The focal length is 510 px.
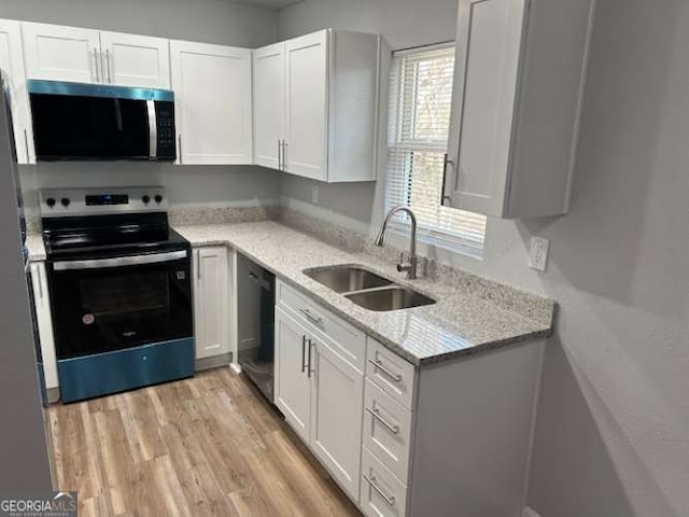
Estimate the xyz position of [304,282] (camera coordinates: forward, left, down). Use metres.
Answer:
(2.41, 0.19, 0.11)

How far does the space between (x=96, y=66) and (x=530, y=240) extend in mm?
2613

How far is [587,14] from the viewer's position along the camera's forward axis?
5.54 feet

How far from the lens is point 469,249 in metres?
2.35

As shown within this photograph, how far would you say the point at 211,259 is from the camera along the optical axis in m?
3.24

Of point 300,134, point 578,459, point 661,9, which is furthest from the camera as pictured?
point 300,134

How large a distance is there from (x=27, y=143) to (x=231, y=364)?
1812mm

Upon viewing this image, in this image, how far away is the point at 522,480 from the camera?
2.10 metres

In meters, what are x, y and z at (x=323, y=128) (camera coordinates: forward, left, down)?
(2.73, 0.11, -0.69)

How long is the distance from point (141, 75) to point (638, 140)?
2758 mm

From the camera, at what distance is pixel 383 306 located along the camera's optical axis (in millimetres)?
2496

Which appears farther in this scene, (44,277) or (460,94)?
(44,277)

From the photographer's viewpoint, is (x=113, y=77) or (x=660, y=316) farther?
(x=113, y=77)

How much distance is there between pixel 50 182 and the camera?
3.25 m

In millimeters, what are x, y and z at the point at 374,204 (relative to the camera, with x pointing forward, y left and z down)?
(2941, -171, -313)

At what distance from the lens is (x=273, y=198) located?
13.3 feet

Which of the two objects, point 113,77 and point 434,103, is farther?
point 113,77

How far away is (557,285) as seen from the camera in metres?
1.94

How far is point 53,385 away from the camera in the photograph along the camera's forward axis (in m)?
2.92

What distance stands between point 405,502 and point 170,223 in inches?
104

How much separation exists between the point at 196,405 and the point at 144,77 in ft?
6.63

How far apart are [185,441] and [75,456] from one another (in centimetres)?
52

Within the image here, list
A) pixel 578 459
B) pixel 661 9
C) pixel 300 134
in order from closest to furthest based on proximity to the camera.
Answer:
1. pixel 661 9
2. pixel 578 459
3. pixel 300 134
